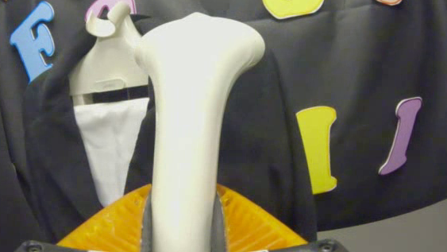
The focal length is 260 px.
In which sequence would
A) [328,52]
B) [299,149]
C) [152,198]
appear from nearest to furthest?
1. [152,198]
2. [299,149]
3. [328,52]

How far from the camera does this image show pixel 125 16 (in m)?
0.293

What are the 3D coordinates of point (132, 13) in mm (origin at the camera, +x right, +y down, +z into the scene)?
(-277, -394, 679)

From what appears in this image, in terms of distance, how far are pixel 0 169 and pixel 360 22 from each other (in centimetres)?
135.4

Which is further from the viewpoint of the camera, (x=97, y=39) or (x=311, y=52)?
(x=311, y=52)

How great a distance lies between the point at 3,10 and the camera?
0.667m

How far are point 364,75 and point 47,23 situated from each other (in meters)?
1.076

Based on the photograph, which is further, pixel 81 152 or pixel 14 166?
pixel 14 166

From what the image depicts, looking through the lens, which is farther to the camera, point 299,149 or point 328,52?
point 328,52

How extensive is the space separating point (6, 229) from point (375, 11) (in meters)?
1.559

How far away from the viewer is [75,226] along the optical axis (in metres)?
0.309

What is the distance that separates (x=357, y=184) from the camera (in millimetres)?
711

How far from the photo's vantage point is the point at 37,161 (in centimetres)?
29.3

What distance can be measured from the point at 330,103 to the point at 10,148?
44.21 inches

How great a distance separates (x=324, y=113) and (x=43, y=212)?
0.699 metres

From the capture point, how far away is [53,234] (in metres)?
0.331

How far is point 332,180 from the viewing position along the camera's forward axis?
0.706m

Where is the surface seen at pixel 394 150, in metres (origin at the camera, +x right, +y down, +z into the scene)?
(0.552, 0.119, 0.682)

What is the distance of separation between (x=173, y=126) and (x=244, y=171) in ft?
0.540

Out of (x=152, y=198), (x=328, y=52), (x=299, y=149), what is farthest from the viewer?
(x=328, y=52)

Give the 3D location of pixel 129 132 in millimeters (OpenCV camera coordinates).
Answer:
(-109, 11, 289)

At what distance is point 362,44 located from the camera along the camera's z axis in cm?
62.6

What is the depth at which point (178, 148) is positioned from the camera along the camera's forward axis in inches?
4.78
